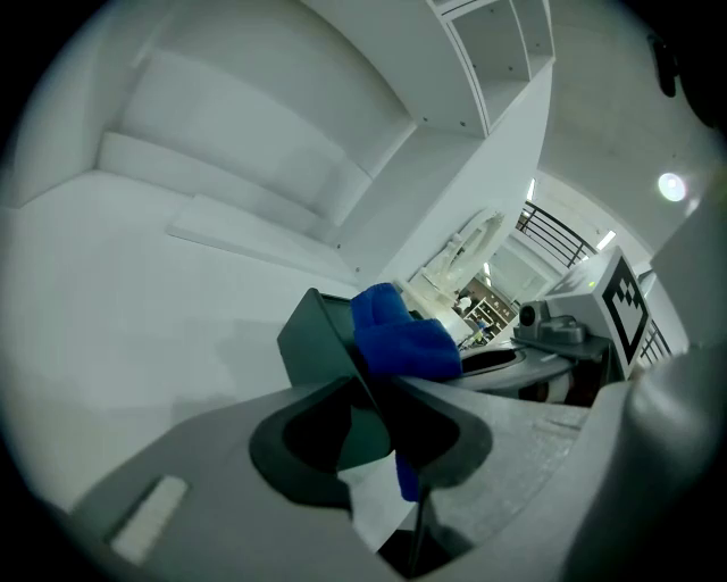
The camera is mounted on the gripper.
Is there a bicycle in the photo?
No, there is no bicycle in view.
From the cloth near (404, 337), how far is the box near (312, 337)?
3.1 inches.
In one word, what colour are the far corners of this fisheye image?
Black
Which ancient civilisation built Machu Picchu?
The Inca
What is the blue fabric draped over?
A dark green bin-like container
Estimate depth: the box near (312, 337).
5.5 inches.
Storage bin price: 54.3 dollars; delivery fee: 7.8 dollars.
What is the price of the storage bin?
The storage bin costs 54.3 dollars.
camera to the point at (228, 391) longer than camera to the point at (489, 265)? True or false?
False.
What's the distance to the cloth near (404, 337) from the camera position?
4.0 inches.
